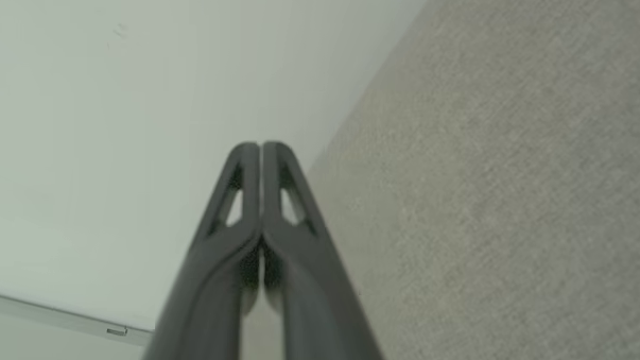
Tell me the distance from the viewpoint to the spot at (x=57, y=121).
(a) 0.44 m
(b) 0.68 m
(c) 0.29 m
b
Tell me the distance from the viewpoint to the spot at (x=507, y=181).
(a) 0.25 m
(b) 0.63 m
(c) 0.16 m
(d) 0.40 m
a
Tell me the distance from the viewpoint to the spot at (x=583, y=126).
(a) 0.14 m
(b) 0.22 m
b
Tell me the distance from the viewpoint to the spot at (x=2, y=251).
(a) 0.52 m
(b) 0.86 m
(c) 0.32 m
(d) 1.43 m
b
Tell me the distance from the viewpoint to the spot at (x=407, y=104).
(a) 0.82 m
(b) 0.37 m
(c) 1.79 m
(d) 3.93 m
b
